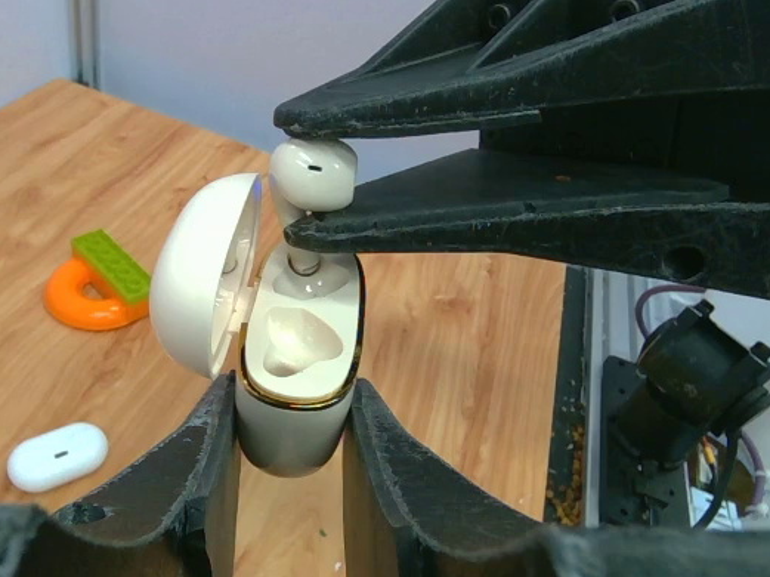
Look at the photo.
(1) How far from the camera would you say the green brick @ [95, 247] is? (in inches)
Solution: 22.8 in.
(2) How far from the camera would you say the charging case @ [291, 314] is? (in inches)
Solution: 4.8 in.
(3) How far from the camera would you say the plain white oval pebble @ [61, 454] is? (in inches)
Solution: 17.2 in.
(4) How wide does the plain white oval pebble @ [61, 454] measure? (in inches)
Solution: 1.4 in.
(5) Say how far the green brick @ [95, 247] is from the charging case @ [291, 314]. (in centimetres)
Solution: 49.7 cm.
